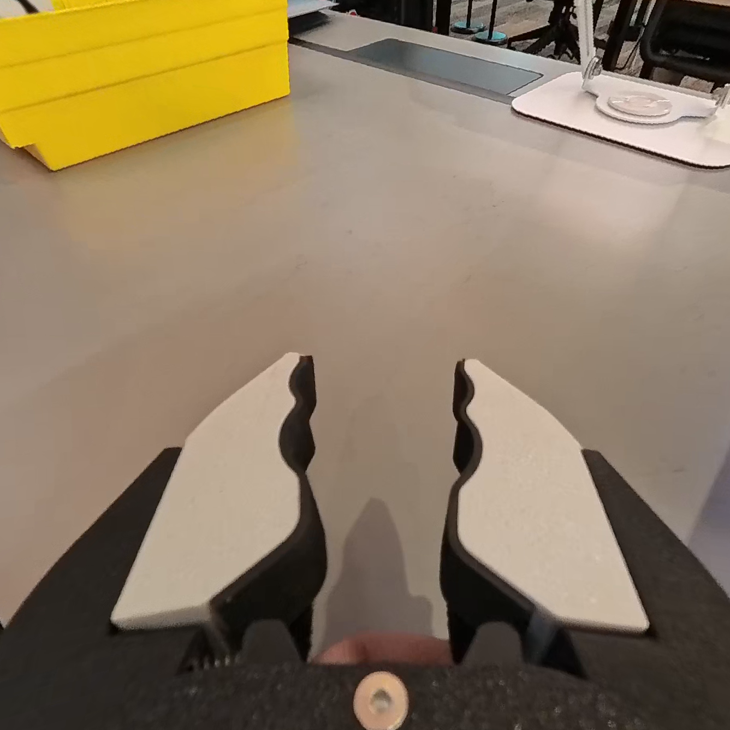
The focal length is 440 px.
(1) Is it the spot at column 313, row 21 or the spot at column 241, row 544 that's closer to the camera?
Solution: the spot at column 241, row 544
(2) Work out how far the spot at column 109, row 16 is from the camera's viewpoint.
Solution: about 38cm
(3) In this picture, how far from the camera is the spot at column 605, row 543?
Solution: about 7cm
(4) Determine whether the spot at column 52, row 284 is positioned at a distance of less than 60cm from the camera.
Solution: yep
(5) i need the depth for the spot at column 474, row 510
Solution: about 7cm
